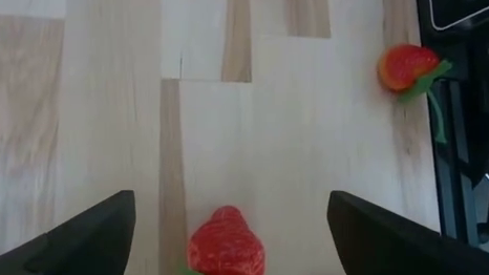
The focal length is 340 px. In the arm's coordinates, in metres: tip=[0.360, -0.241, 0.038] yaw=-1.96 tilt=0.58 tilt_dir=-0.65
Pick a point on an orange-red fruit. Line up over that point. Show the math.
Orange-red fruit: pixel (408, 62)
Going straight down, the gripper lands at: (218, 208)
Error right in the picture ~ 0.093 m
Error up in the picture ~ 0.068 m
Picture right, in the arm's axes = (cos(yaw), sin(yaw)) = (cos(-1.96), sin(-1.96)) = (-0.379, -0.925)
Picture up, in the arm's axes = (-sin(yaw), cos(yaw)) = (0.925, -0.379)
Move = error right * picture right + error up * picture up = 0.093 * (-0.379, -0.925) + 0.068 * (0.925, -0.379) = (0.028, -0.112) m
New position = tip + move = (0.360, -0.241) + (0.028, -0.112) = (0.388, -0.353) m
Distance to move = sqrt(0.028**2 + (-0.112)**2) = 0.115 m
Lined up already (within 0.02 m)? 0.115 >= 0.02, so no
